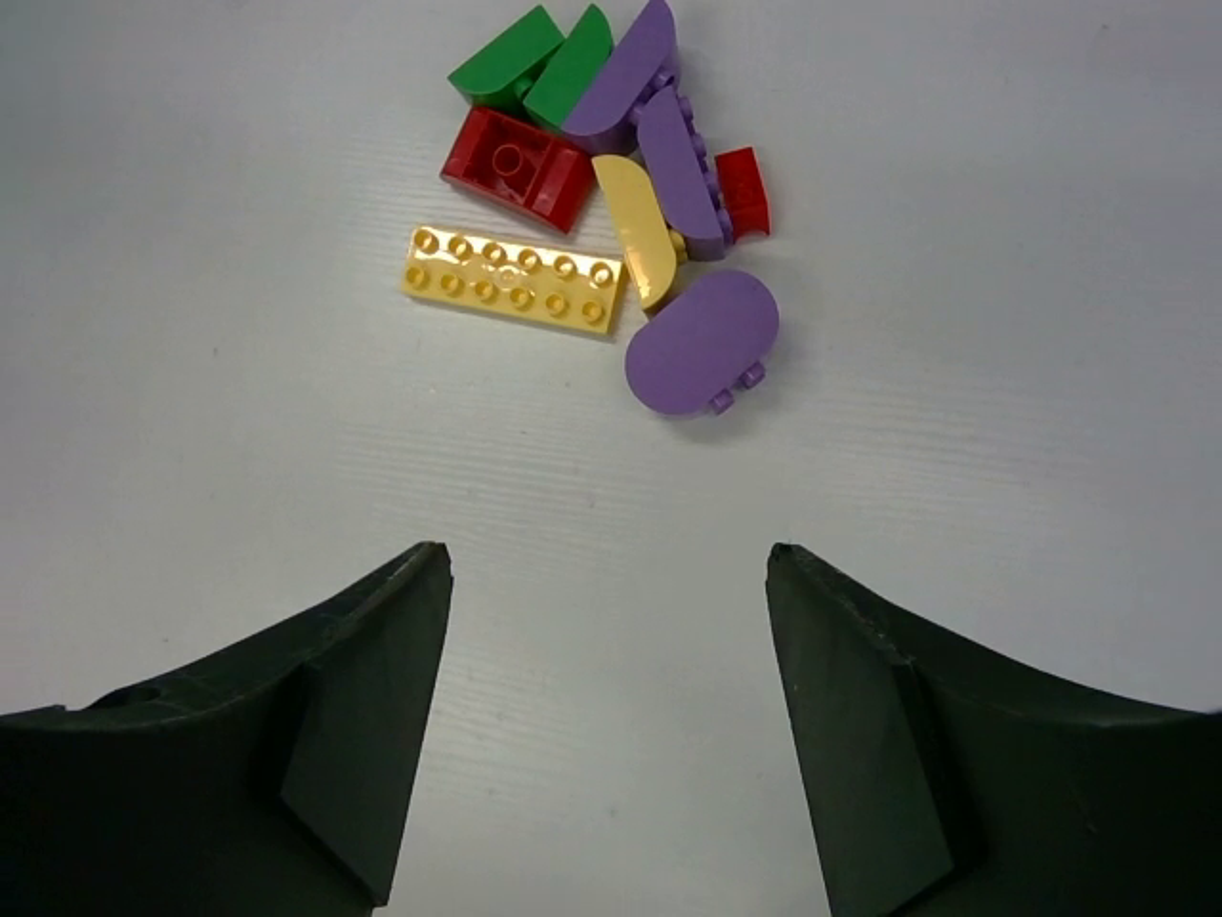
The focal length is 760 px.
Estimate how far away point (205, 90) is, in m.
0.358
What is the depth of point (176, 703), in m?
0.072
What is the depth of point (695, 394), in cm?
28.3
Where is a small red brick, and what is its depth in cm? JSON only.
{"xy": [743, 191], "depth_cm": 29.7}
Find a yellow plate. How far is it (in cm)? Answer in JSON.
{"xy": [516, 279], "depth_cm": 32.0}
